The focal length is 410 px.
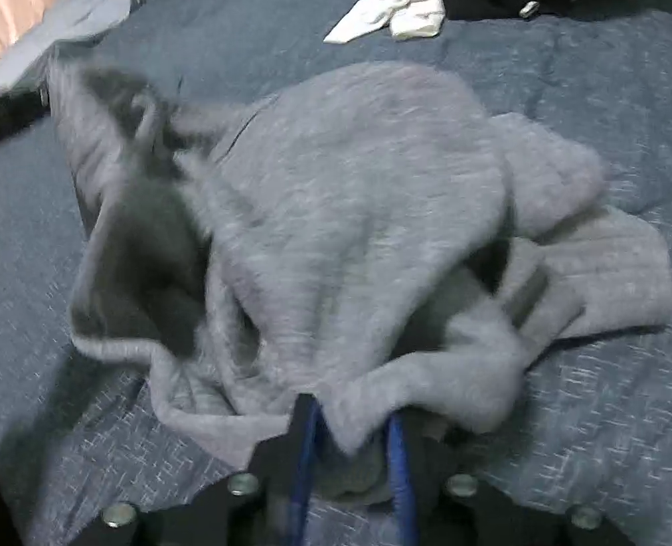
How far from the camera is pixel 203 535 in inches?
2.35

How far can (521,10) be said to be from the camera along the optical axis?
39.0 cm

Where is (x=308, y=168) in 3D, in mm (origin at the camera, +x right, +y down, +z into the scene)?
(-14, -53, 203)

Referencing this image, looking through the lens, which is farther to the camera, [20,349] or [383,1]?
[383,1]

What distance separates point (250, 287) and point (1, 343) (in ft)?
1.478

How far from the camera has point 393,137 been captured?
20.4 centimetres

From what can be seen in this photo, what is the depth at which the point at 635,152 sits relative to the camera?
263 mm

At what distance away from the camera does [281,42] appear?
0.499m

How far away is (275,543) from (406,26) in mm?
513

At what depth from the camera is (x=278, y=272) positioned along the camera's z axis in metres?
0.151

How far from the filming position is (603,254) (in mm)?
195

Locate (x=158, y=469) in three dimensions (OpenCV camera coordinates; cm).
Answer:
(-12.6, 13.5, 24.3)

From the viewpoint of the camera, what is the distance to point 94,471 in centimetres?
25.6

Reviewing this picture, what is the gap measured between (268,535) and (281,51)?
546mm

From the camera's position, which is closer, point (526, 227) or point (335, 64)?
point (526, 227)

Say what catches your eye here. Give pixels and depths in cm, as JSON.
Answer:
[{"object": "sweatshirt", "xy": [352, 193], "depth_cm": 17.9}]

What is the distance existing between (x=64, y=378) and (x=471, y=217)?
36.7 cm

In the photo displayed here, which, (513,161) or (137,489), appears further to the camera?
(137,489)
